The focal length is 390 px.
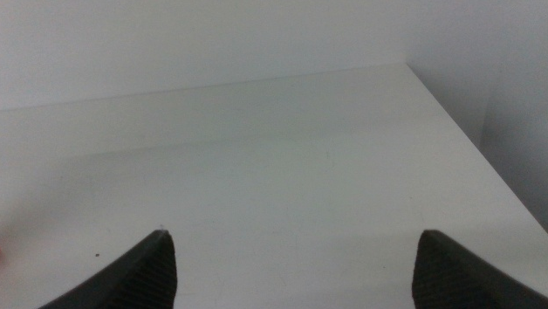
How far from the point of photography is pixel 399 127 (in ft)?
1.525

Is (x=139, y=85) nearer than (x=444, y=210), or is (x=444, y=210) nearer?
(x=444, y=210)

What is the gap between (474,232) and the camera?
0.317 m

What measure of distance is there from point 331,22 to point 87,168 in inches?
15.33

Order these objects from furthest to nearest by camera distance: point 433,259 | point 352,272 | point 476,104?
point 476,104 > point 352,272 > point 433,259

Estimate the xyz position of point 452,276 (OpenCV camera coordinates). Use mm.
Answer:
(43, 30, 97)

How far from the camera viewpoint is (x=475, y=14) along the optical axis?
59.3 cm

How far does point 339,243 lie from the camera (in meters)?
0.320

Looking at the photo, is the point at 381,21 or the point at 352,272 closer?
the point at 352,272

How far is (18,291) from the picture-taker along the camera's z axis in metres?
0.315

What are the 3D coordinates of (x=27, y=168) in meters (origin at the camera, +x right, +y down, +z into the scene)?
(-0.302, 0.017, 0.480)

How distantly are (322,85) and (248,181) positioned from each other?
250 millimetres

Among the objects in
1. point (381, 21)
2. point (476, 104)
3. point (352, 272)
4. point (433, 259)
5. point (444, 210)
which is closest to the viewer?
point (433, 259)

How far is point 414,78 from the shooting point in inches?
22.70

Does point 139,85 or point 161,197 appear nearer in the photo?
point 161,197

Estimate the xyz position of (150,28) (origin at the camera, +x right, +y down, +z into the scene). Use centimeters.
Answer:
(-18.0, -18.4, 57.6)

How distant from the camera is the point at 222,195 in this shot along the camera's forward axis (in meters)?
0.390

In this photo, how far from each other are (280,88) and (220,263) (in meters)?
0.341

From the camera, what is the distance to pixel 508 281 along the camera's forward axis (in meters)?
0.087

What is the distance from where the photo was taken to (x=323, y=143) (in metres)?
0.452

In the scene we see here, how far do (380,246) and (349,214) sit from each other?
44mm

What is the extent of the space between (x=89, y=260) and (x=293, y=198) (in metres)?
0.187

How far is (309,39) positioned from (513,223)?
1.266 ft
